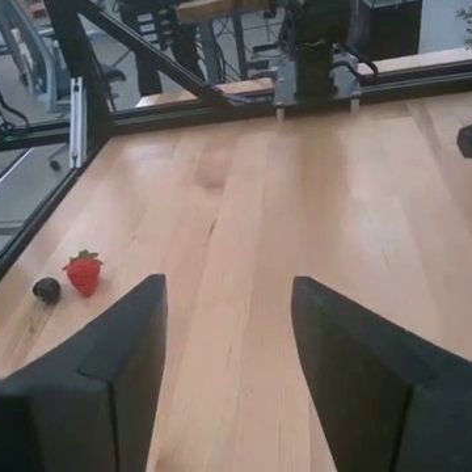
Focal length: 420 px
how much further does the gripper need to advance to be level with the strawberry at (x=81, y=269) 27.7 centimetres
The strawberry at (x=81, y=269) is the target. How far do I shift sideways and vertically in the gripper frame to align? left by 11.5 centimetres / down by 12.0 centimetres
